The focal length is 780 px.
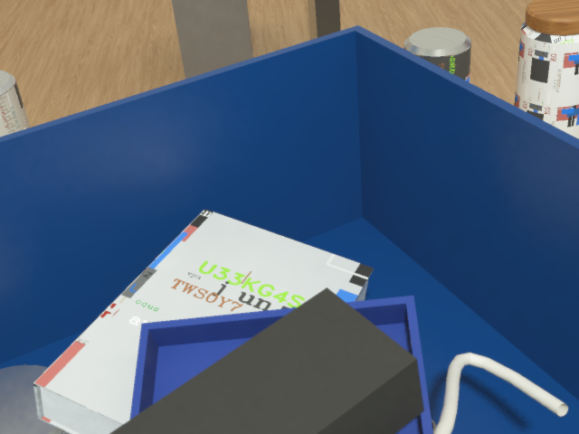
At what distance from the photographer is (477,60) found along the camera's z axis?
9.386 feet

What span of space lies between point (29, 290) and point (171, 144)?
143mm

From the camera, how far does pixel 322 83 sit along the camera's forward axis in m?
0.577

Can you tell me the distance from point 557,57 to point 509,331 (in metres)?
0.272

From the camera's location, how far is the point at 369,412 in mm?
328

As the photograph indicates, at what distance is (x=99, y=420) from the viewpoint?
39.9 centimetres

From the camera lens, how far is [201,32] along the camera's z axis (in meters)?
2.612

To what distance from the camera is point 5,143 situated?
1.571ft

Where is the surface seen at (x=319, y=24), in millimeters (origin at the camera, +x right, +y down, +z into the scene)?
(95, -605, 2456)

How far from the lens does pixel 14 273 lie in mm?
526

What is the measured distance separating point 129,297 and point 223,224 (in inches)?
3.74

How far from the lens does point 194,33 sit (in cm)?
261.3

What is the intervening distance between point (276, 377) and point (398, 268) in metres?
0.285

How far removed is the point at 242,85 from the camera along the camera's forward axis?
54.4 cm

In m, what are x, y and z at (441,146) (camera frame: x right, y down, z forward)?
(0.101, -0.047, 0.524)

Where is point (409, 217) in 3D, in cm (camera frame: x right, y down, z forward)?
(9.1, 0.0, 59.5)

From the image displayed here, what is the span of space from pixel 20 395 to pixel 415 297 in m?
0.283

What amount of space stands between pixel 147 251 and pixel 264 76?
15.4 centimetres
